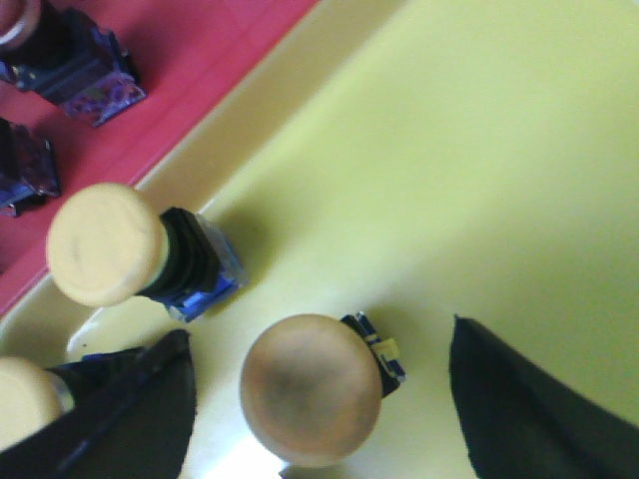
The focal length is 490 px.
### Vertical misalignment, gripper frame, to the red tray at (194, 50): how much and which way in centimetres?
Up by 6.7 cm

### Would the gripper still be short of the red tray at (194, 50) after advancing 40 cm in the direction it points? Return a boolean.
False

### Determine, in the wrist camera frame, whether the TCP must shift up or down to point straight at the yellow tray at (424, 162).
Up

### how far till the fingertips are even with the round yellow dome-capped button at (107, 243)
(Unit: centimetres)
3.8 cm

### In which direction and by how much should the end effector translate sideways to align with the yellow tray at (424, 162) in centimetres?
Right by 4.2 cm

